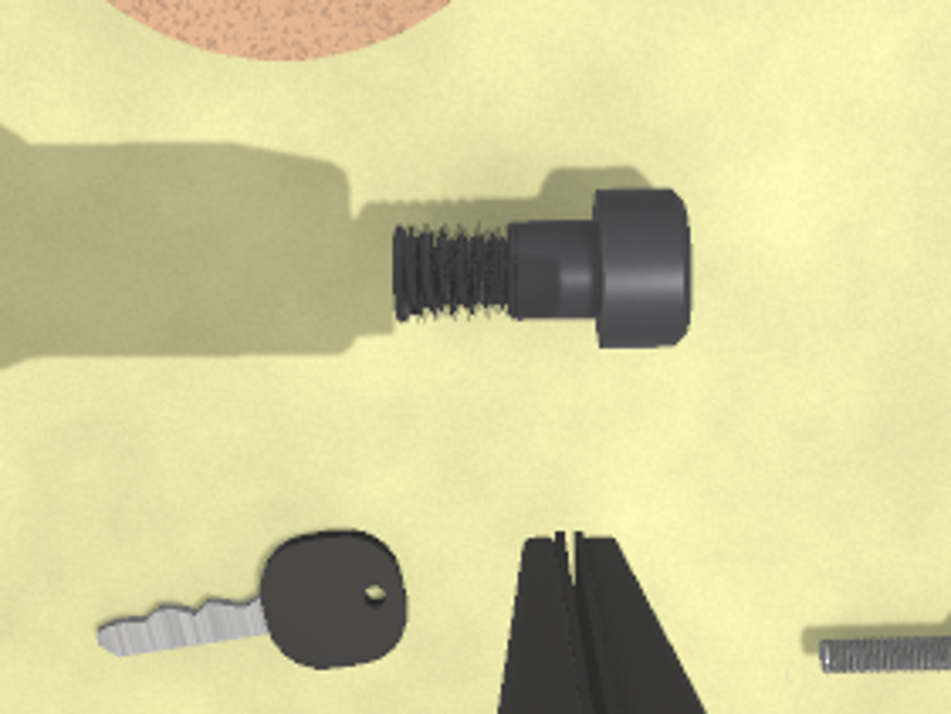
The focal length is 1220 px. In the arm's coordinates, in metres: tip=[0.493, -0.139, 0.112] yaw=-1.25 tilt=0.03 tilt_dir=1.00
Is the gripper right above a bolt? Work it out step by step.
Bolt: pixel (563, 269)
Where the gripper would land: (542, 349)
Offset right in the picture ≈ 0.002 m
Offset up in the picture ≈ 0.019 m
Picture right, in the arm's axes = (cos(yaw), sin(yaw)) = (cos(-1.25), sin(-1.25)) = (0.315, -0.949)
Picture up, in the arm's axes = (-sin(yaw), cos(yaw)) = (0.949, 0.315)
Move = offset right * picture right + offset up * picture up = 0.002 * (0.315, -0.949) + 0.019 * (0.949, 0.315) = (0.019, 0.004) m
Target = tip + move = (0.493, -0.139) + (0.019, 0.004) = (0.512, -0.135) m
Distance to move = sqrt(0.019^2 + 0.004^2) = 0.019 m
Lined up (within 0.02 m)? 0.019 < 0.02, so yes
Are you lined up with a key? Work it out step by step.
Key: pixel (292, 607)
Where the gripper would land: (542, 349)
Offset right in the picture ≈ -0.044 m
Offset up in the picture ≈ -0.047 m
Picture right, in the arm's axes = (cos(yaw), sin(yaw)) = (cos(-1.25), sin(-1.25)) = (0.315, -0.949)
Picture up, in the arm's axes = (-sin(yaw), cos(yaw)) = (0.949, 0.315)
Move = offset right * picture right + offset up * picture up = -0.044 * (0.315, -0.949) + (-0.047) * (0.949, 0.315) = (-0.058, 0.027) m
Target = tip + move = (0.493, -0.139) + (-0.058, 0.027) = (0.435, -0.112) m
Distance to move = sqrt((-0.058)^2 + 0.027^2) = 0.064 m
Lined up (within 0.02 m)? 0.064 >= 0.02, so no
